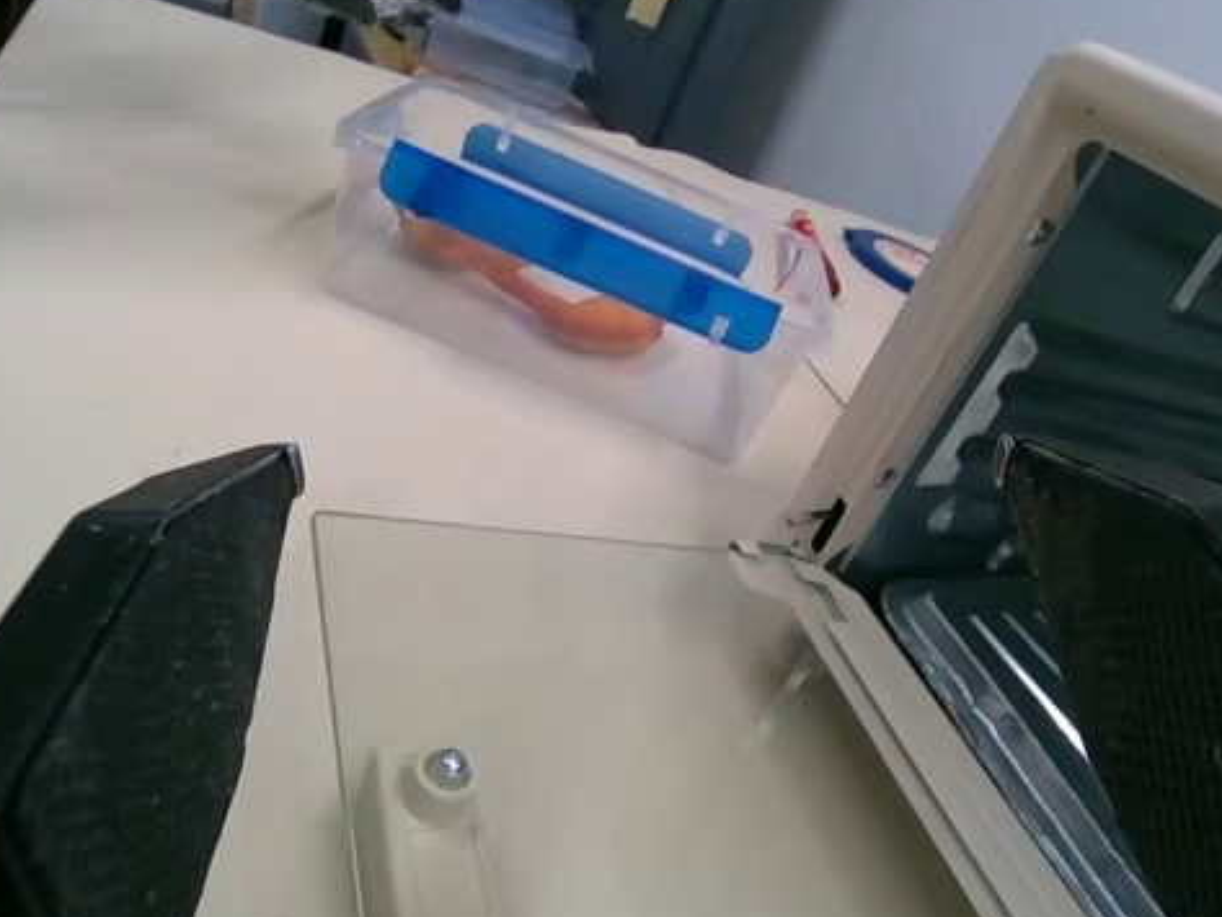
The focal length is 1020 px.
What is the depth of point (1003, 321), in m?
0.27
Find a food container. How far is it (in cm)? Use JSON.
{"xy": [497, 233], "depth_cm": 37.7}
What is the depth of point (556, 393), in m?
0.43
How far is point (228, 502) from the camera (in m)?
0.08
